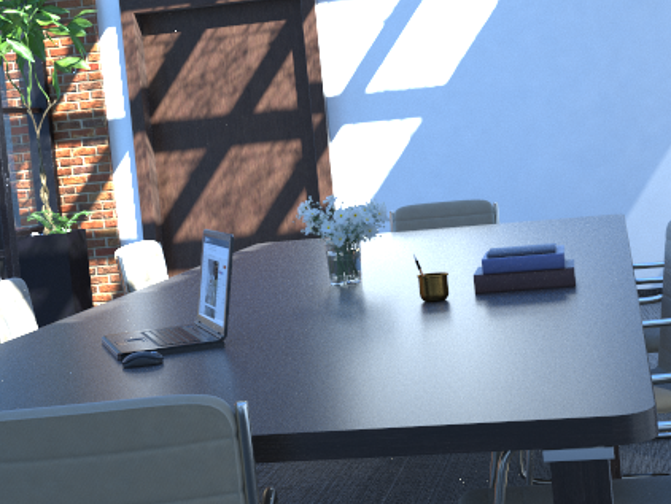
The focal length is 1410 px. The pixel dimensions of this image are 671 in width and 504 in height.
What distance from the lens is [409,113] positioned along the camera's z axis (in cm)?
962

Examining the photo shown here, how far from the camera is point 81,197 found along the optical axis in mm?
10072

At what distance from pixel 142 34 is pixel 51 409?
796cm

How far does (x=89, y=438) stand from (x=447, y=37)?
24.8ft

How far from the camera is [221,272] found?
3652 millimetres

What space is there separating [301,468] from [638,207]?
4447mm

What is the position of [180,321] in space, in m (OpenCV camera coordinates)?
(-0.46, 0.21, 4.18)

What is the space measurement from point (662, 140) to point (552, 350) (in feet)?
21.6

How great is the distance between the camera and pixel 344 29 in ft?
31.6

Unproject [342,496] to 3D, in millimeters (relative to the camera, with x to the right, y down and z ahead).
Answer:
(26, 892, 5182)

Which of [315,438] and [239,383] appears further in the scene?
[239,383]

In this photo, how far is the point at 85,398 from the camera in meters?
3.02

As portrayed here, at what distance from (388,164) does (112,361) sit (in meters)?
6.31

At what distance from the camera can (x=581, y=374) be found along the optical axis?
2.74 meters

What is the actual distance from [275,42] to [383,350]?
677cm

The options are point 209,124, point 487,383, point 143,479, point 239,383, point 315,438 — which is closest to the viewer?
point 143,479

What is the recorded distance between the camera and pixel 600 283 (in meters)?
4.12

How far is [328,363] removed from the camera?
3166 millimetres

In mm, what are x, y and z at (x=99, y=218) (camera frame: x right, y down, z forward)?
(-1689, -240, 10059)

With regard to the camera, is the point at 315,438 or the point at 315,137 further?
the point at 315,137

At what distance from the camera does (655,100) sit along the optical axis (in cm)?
930

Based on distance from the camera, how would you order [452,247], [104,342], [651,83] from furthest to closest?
[651,83]
[452,247]
[104,342]

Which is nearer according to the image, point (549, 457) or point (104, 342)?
point (549, 457)
